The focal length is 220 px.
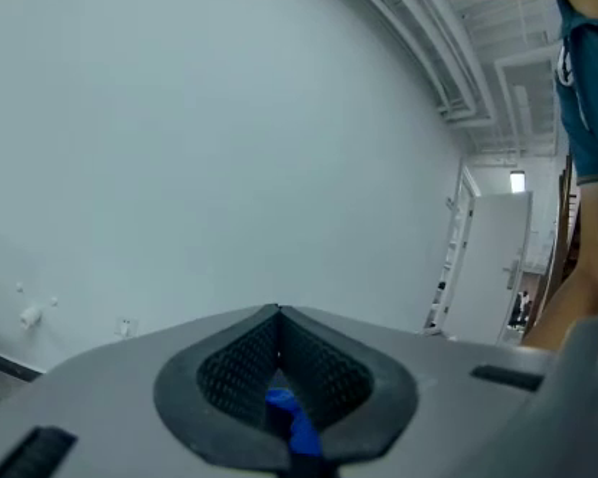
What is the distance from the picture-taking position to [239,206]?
805mm

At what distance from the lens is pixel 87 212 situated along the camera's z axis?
515mm

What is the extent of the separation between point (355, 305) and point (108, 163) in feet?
4.650

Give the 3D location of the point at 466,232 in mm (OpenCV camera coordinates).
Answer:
(2183, -16, 2538)

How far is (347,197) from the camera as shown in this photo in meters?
1.109

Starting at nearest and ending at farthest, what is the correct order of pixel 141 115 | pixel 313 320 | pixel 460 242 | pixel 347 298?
1. pixel 313 320
2. pixel 141 115
3. pixel 347 298
4. pixel 460 242

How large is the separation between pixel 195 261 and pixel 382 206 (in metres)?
1.080

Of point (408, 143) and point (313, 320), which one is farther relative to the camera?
point (408, 143)

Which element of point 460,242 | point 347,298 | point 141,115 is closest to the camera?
point 141,115

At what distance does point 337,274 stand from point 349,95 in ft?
3.145

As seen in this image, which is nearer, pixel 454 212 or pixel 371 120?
pixel 371 120

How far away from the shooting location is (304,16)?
74.2 centimetres

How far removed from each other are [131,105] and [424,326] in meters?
2.931

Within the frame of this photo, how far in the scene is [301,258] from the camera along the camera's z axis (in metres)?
1.025

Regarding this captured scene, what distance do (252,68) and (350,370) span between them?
3.199ft

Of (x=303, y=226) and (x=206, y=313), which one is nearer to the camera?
(x=206, y=313)

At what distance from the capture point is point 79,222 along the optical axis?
0.507 meters

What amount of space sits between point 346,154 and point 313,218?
37.7 centimetres

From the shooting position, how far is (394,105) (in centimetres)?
121.1

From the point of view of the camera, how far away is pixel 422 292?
194.6 centimetres

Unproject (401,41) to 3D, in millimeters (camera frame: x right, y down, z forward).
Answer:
(792, -1377, 1118)

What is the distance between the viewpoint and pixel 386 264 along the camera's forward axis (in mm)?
1443

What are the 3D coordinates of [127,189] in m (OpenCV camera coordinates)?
(-0.562, -0.147, 0.573)
